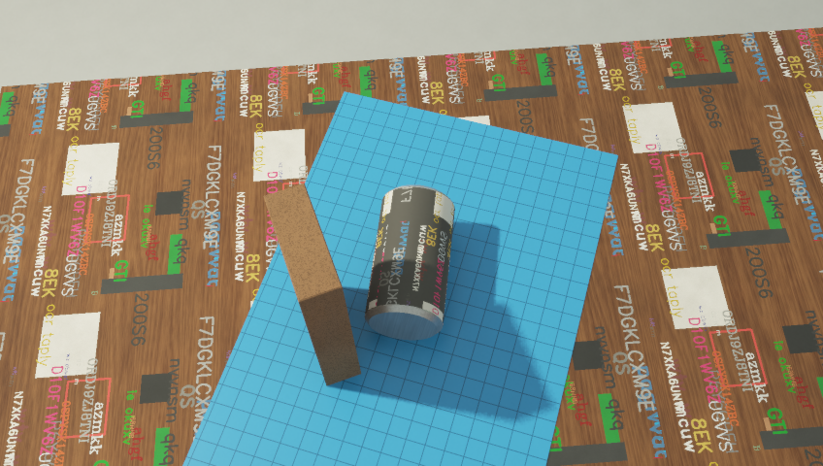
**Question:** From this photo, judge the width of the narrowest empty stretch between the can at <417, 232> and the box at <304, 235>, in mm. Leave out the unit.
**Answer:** 17

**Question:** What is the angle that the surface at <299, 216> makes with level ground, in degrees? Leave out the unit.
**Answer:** 0

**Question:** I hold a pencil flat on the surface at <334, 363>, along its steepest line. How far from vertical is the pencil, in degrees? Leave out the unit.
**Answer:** 0

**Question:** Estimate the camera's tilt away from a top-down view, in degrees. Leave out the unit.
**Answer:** 29

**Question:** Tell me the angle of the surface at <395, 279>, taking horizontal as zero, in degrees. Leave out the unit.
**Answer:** 15

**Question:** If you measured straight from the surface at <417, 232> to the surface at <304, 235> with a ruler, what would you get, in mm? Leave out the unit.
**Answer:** 145

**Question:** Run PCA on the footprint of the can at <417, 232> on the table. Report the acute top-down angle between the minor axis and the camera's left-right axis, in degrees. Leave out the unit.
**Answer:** 9

